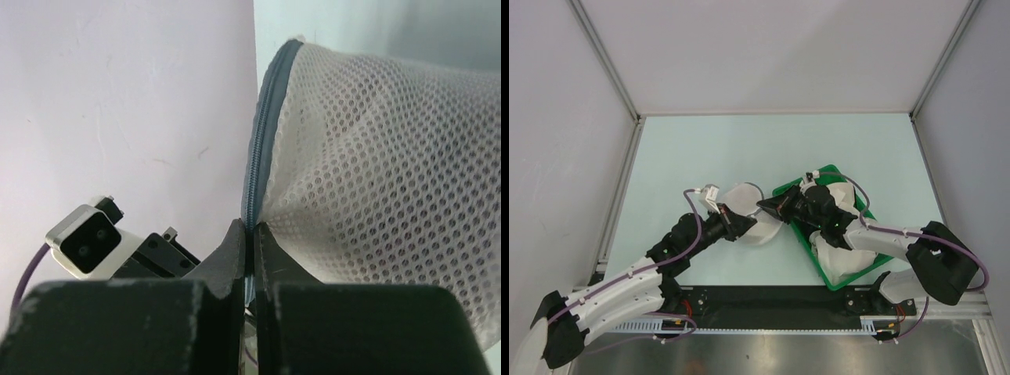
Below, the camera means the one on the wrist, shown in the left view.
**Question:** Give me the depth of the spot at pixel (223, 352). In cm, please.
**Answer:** 5.4 centimetres.

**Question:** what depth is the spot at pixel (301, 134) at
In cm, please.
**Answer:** Maybe 13.8 centimetres.

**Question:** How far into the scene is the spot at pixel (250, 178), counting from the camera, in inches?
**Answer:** It's roughly 5.0 inches from the lens.

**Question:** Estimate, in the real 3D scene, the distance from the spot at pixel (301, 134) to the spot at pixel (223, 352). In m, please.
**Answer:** roughly 0.103 metres

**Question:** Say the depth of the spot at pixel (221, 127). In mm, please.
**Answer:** I'd estimate 692 millimetres.

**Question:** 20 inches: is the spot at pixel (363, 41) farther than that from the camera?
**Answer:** No.

